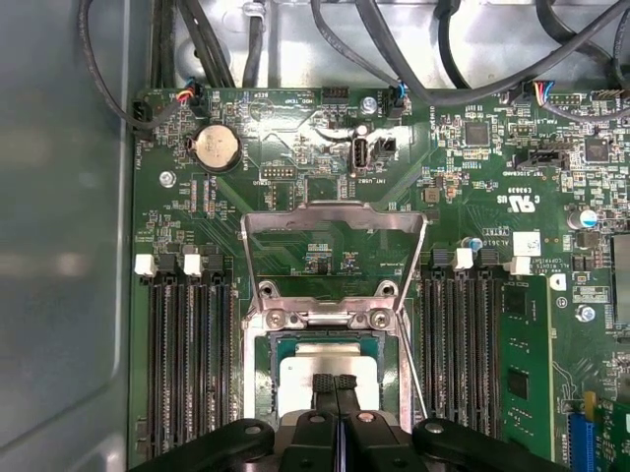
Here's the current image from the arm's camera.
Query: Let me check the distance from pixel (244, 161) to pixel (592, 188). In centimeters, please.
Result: Roughly 16.6cm.
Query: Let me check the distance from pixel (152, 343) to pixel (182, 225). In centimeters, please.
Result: Roughly 5.5cm.
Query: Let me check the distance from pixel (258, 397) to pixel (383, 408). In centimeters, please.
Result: Roughly 5.6cm.
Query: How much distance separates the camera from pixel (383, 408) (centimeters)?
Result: Maybe 17.5cm.
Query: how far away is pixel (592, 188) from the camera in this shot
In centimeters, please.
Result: Depth: 18.4cm.
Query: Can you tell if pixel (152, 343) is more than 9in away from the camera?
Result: nope
